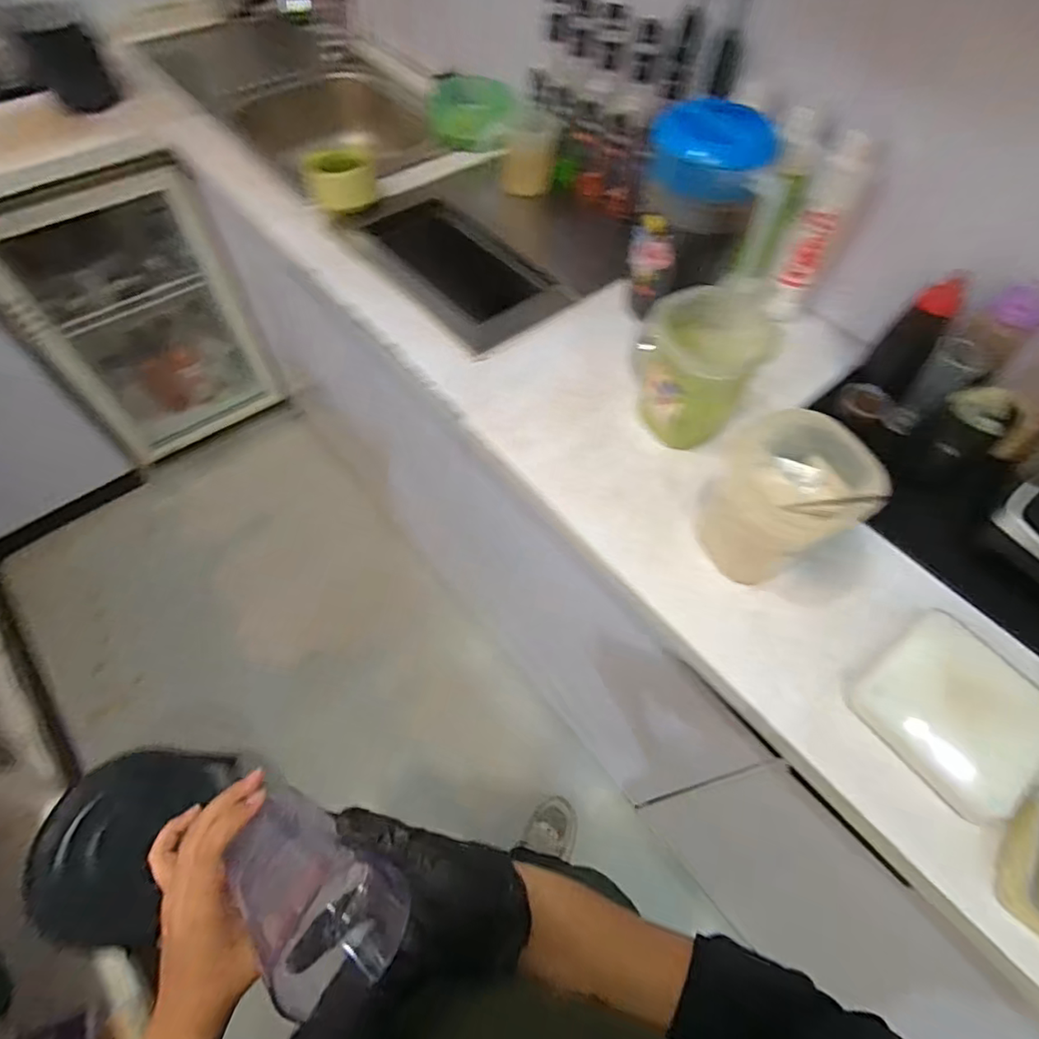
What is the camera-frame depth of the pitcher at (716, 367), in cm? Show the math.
Edge pixels: (695, 287), (695, 448)
Physical span across the view ≈ 20.5 cm
Span in the image = 448 - 287 = 161 px
Focal length ≈ 550 px
Depth = focal length · physical span / span in the image = 550 · 20.5 / 161 = 70.0 cm
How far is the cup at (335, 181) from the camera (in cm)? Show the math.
Edge pixels: (303, 181), (376, 181)
Physical span across the view ≈ 13.6 cm
Span in the image = 376 - 303 = 73 px
Depth = focal length · physical span / span in the image = 550 · 13.6 / 73 = 102.5 cm
